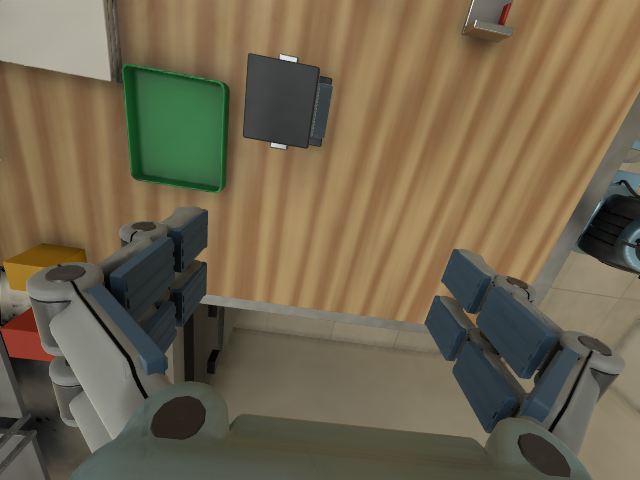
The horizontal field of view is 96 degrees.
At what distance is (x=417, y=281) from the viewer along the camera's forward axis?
524mm

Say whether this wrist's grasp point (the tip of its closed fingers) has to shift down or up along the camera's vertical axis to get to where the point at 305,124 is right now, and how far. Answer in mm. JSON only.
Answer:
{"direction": "up", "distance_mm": 115}

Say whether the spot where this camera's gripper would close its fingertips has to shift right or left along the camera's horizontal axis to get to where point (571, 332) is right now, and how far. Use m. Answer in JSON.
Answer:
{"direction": "right", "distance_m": 0.075}

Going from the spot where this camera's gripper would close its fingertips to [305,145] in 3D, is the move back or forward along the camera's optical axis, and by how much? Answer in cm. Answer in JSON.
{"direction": "forward", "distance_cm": 10.4}

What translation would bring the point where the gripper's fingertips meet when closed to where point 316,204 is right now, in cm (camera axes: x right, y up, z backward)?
(-0.9, 7.4, -31.6)

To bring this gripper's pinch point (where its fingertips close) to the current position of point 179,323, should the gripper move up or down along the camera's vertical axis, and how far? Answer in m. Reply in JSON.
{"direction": "down", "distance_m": 0.021}

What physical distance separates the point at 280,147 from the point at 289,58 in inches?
2.96

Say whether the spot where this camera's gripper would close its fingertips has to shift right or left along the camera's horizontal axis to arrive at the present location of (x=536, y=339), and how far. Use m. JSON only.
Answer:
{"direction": "right", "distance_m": 0.064}

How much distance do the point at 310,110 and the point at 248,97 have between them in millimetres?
52

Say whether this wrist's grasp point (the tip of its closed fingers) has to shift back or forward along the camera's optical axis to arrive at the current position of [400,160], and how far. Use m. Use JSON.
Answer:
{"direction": "forward", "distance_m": 0.289}

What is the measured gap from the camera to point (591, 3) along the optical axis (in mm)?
362

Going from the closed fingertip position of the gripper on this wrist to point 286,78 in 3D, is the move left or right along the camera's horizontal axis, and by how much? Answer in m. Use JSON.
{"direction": "left", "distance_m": 0.030}

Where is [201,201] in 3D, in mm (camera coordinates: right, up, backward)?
(-190, 62, -461)

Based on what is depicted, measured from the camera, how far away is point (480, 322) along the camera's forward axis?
0.378 ft

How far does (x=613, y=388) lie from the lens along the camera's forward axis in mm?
1796

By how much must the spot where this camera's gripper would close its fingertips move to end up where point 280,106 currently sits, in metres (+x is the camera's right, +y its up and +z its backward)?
(-0.036, 0.128, -0.091)

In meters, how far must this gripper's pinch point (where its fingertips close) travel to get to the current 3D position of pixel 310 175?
0.320

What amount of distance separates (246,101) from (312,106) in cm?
5.5

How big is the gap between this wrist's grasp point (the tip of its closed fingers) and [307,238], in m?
0.341

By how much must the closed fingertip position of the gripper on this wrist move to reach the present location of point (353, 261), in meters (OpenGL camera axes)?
(0.056, -0.022, -0.358)
